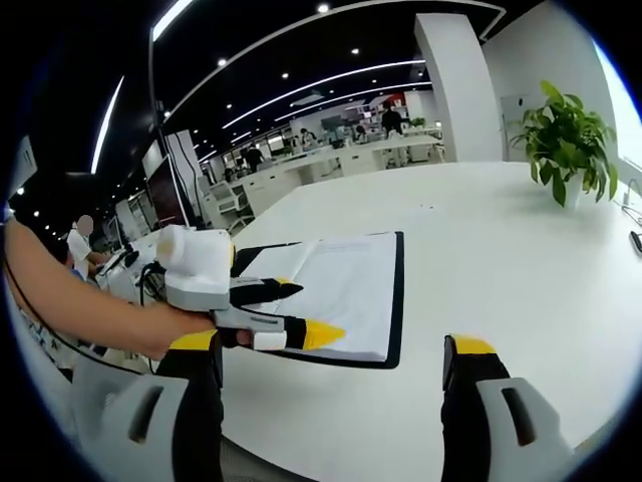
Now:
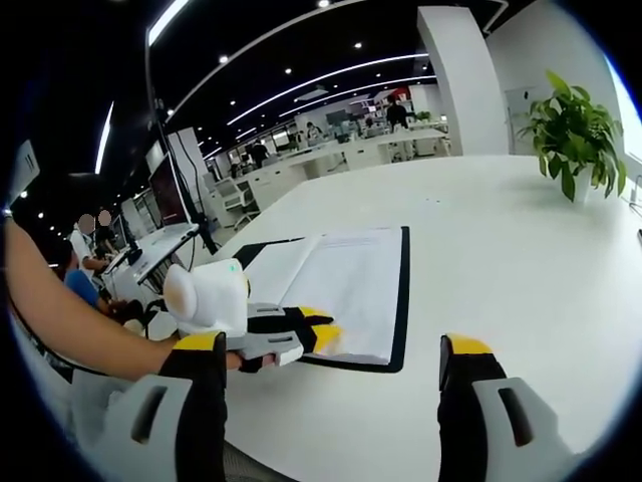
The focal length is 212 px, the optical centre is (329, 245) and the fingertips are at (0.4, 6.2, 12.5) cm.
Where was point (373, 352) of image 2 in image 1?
[371, 350]
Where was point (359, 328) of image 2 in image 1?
[356, 328]
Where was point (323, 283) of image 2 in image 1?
[320, 287]
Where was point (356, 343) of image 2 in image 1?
[353, 342]
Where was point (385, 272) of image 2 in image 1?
[381, 276]
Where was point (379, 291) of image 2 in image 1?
[375, 294]
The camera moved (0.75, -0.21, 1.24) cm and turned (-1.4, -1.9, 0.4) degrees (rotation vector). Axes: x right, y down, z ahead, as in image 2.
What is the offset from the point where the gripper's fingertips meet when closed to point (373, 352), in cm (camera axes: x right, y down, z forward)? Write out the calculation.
Same point in image 1: (371, 350)
Lens distortion: too large to triangulate
Depth by eye ~ 21.5 cm
Right of the camera ~ 5.0 cm
Down from the camera ~ 12.1 cm
Offset = (right, down, depth) - fingertips = (5.0, 12.1, 21.5) - (0.4, 6.2, 12.5) = (4.6, 5.9, 9.0) cm
If I closed now, would that point be between the fingertips? no
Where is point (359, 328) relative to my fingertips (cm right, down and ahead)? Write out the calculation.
Same point in image 1: (356, 328)
Lens distortion: small
Without the rotation = (356, 328) rotated by (1.4, 1.9, -0.4) degrees = (363, 322)
Disparity in y = 322 - 328 = -6 px, too small to triangulate
Depth by eye ~ 24.8 cm
Right of the camera ~ 3.7 cm
Down from the camera ~ 10.3 cm
Offset = (right, down, depth) - fingertips = (3.7, 10.3, 24.8) - (0.4, 6.2, 12.5) = (3.3, 4.1, 12.3) cm
If I closed now, would that point be between the fingertips? no
